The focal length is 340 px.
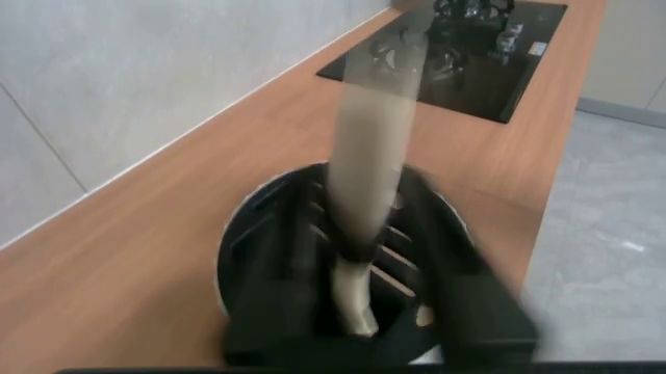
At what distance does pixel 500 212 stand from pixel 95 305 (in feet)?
1.783

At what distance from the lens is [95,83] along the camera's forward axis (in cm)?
51.0

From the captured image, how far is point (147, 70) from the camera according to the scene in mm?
570

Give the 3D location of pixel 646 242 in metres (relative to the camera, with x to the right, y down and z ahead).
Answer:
(1.239, 0.213, 1.314)

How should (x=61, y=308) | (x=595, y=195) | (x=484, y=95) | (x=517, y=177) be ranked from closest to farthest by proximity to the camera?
(x=61, y=308), (x=517, y=177), (x=484, y=95), (x=595, y=195)

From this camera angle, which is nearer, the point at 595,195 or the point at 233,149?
the point at 233,149

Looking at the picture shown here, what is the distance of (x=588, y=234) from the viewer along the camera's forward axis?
4.567 ft

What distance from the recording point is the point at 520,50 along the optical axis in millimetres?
848

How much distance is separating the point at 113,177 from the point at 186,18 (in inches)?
11.85

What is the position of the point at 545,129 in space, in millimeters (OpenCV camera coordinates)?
(407, -111, 637)

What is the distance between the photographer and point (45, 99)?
0.465m

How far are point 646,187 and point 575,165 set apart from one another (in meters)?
0.288

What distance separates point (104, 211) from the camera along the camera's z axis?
50.7 cm

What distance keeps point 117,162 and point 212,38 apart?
28.4 cm

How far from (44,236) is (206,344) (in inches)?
12.30

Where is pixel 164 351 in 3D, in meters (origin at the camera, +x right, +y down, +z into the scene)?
(-0.173, 0.172, 0.357)

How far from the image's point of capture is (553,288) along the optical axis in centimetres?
119.0

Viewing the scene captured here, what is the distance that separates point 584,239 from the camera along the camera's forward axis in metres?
1.377

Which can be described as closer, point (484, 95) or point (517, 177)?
point (517, 177)

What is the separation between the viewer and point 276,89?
0.749 metres

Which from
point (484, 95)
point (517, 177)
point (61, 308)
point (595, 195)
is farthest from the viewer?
point (595, 195)

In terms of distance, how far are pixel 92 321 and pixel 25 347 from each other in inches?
2.50
